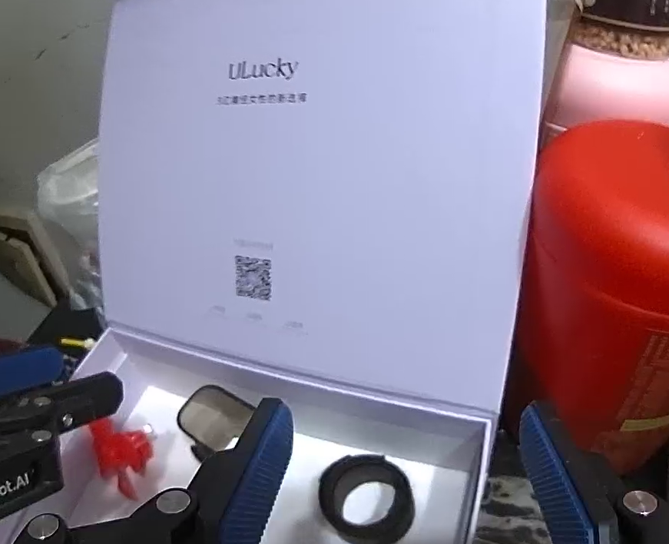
What distance separates the surface at (552,11) from the camera? I need it in meters. Round it.
0.14 m

What distance separates the surface at (342,492) from the camera? I need it in meters. Round it.
0.21 m

What distance separates the surface at (395,533) from the camera? I need it in meters. Round it.
0.19 m

What distance separates the surface at (315,326) from the camera? I need it in meters. Round it.
0.20 m

What distance separates the surface at (445,289) from the camera? I need it in meters. Round it.
0.18 m

What distance separates the surface at (248,194) from the camera? I need it in meters. Round it.
0.20 m

What's the depth of the surface at (259,435) in this frame? I need it in meters. Round it.
0.10 m

Distance from the surface at (315,326) to the surface at (395,533)? I need it in meters. Round it.
0.10 m

